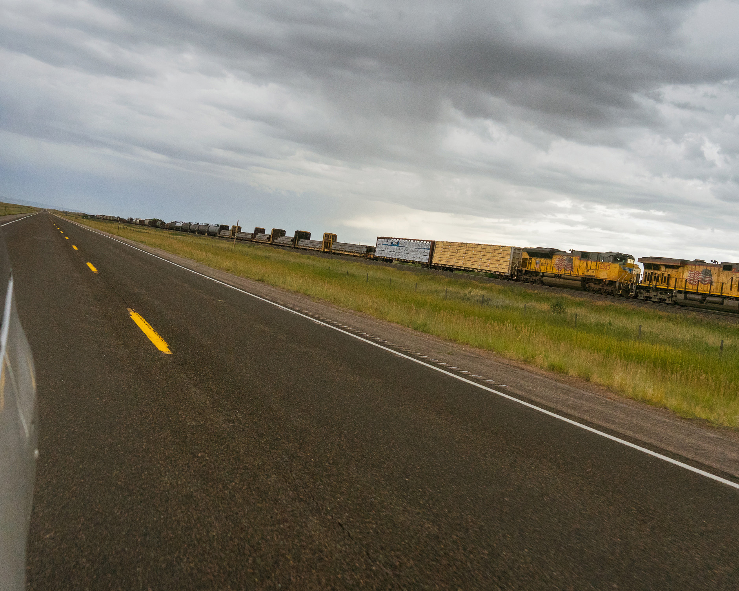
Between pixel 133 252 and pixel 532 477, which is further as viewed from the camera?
pixel 133 252

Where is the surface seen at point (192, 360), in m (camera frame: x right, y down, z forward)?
(-2.11, 0.77, 7.03)

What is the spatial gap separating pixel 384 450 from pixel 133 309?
733 centimetres

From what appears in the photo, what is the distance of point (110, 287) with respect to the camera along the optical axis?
1323 centimetres

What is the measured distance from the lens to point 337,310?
16.8m

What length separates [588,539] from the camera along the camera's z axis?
11.5 feet

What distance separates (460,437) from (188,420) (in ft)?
7.82

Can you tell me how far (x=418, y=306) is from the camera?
67.7ft

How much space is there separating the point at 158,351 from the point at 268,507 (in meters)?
4.41

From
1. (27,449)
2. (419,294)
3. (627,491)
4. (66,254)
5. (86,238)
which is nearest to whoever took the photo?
(27,449)

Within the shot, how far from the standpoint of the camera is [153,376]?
6135 mm

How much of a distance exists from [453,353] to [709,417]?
448cm

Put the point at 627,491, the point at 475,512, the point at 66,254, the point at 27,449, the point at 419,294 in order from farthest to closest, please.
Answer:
1. the point at 419,294
2. the point at 66,254
3. the point at 627,491
4. the point at 475,512
5. the point at 27,449

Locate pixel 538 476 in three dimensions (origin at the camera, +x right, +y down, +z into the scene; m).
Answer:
(1.32, 1.41, 4.52)

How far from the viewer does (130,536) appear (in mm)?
3007

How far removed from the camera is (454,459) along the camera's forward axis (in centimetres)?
468

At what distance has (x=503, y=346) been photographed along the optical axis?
13001 mm

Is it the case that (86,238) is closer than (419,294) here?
No

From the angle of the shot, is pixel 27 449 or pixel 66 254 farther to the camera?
pixel 66 254

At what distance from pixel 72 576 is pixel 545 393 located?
6.84m

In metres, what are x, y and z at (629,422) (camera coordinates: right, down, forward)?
(3.29, 1.59, 7.20)

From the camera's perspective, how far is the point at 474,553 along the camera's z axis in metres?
3.17

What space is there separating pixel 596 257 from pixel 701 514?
147ft
